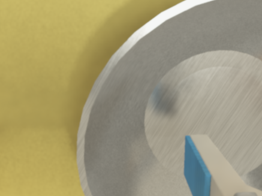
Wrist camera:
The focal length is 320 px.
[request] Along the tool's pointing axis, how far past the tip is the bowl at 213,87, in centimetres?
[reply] 3.0 cm
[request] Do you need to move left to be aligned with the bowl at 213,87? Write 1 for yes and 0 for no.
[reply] 0
